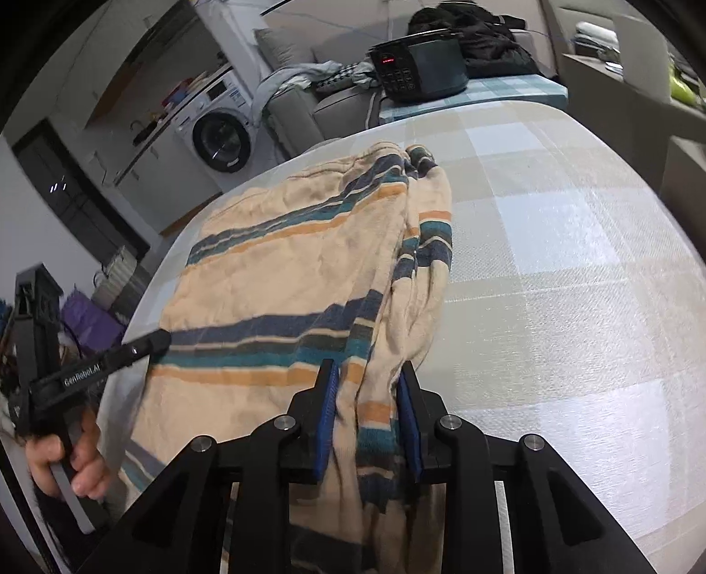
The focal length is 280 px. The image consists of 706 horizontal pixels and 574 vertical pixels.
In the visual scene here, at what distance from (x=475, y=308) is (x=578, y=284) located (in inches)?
2.58

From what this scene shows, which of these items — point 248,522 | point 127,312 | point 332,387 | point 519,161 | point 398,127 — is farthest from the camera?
point 127,312

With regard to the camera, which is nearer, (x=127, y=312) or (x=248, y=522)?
(x=248, y=522)

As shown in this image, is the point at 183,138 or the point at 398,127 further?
the point at 183,138

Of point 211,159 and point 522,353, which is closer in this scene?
point 522,353

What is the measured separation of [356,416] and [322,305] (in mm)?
70

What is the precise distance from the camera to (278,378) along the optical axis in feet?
0.455

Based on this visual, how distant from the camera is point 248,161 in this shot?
1.770 metres

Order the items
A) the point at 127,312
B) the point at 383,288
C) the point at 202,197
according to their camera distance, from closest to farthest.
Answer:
1. the point at 383,288
2. the point at 127,312
3. the point at 202,197

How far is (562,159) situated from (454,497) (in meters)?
0.273

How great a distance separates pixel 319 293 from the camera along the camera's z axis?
0.166 meters

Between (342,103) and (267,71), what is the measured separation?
2.216 feet

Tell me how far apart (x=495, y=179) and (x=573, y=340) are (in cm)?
15.1

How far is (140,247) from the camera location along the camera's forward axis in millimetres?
2314

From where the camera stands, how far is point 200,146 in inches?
63.86

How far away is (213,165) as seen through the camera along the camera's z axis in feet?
5.695

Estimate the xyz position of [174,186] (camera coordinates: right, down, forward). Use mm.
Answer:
(-1634, -938, 2036)

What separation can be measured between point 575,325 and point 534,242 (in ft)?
0.206

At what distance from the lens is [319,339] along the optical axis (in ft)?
0.463

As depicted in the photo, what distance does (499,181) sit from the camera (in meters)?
0.196

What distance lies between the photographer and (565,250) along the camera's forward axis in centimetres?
13.4

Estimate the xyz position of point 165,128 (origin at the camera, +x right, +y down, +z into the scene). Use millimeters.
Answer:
(-1516, -1293, 1572)

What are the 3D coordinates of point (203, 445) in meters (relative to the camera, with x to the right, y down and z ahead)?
(-0.043, 0.044, 0.060)
